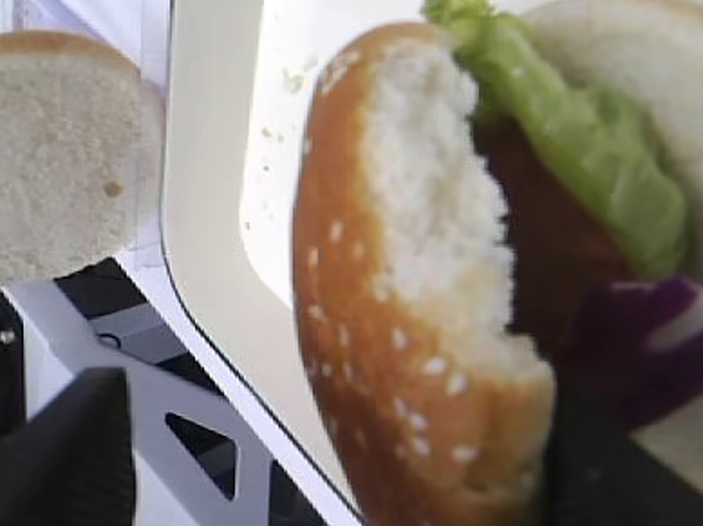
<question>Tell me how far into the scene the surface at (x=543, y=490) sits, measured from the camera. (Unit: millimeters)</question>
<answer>It's about 100 mm away.</answer>
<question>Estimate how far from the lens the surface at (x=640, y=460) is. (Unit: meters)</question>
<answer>It's 0.094 m away.</answer>
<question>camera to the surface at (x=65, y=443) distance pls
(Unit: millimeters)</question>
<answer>Roughly 95 mm.</answer>
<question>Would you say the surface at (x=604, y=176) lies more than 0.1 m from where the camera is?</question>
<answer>Yes</answer>
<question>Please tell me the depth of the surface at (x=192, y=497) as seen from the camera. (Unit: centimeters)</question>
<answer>Around 46.2 cm.</answer>
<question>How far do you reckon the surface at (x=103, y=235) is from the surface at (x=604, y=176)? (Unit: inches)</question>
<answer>Somewhere around 8.7 in.</answer>
